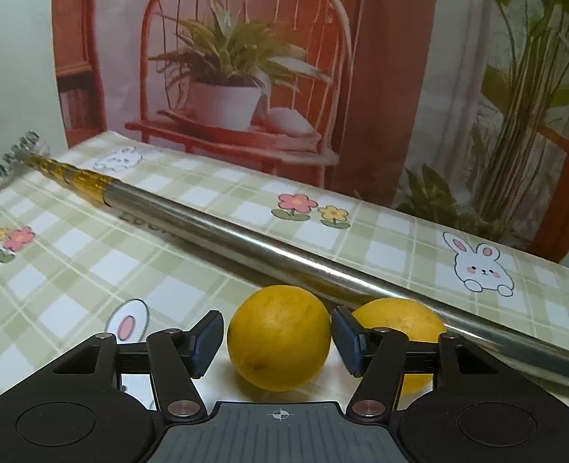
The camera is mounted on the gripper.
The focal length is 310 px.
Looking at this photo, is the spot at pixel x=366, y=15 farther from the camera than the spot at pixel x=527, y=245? No
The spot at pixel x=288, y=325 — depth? 5.7 in
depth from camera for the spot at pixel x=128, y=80 22.2 in
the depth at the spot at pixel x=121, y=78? 22.2 in
